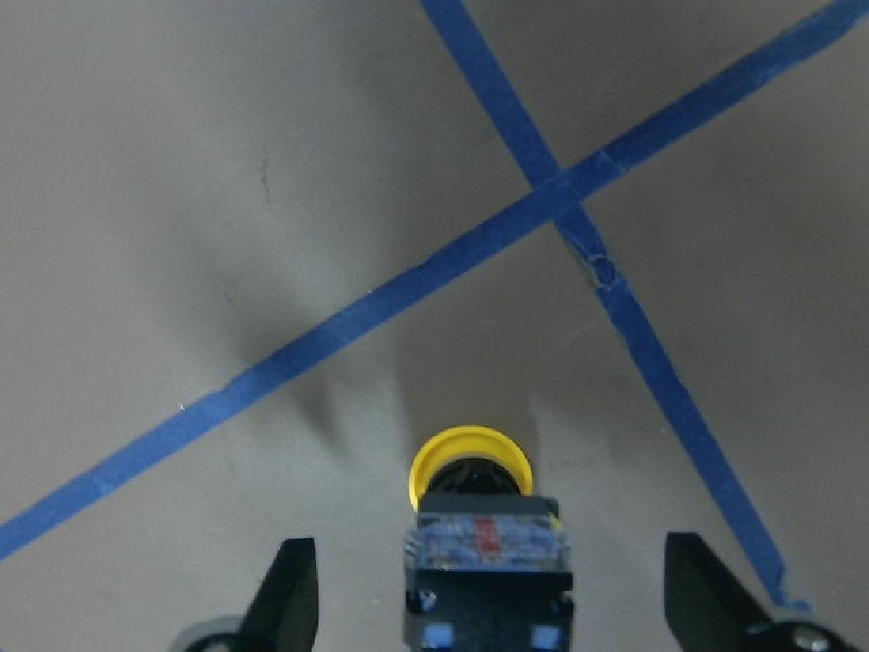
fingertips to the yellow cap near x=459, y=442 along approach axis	4 centimetres.
